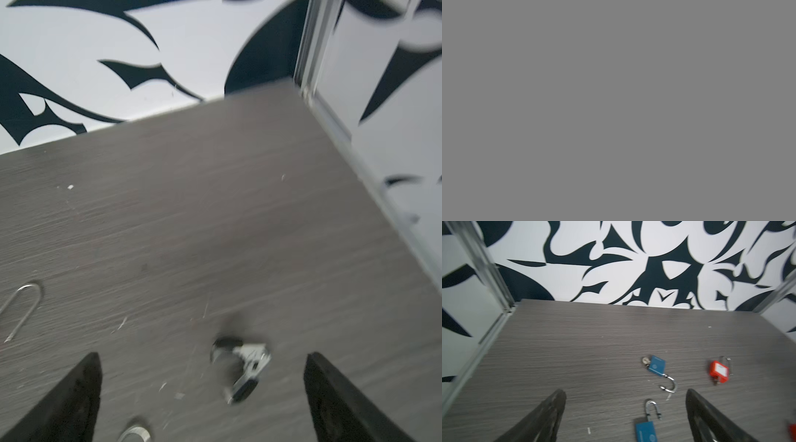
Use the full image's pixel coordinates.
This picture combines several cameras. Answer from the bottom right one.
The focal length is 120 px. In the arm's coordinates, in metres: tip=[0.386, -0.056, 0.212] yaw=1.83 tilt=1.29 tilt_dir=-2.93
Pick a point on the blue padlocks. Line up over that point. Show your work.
Blue padlocks: at (657, 367)
Going straight down, the gripper lands at: (604, 438)
Error right in the picture: about 0.126 m
Error up in the picture: about 0.137 m
Picture right, in the arm's axes = (cos(yaw), sin(yaw)) = (cos(1.83), sin(1.83)) = (-0.256, 0.967)
Picture up, in the arm's axes = (-sin(yaw), cos(yaw)) = (-0.967, -0.256)
Move = error right * picture right + error up * picture up = 0.126 * (-0.256, 0.967) + 0.137 * (-0.967, -0.256) = (-0.165, 0.087) m
New position = tip + move = (0.386, -0.056) + (-0.165, 0.087) = (0.221, 0.031) m
Length of the move = sqrt((-0.165)^2 + 0.087^2) = 0.187 m
Lined up before moving (within 0.02 m)? 0.187 >= 0.02, so no
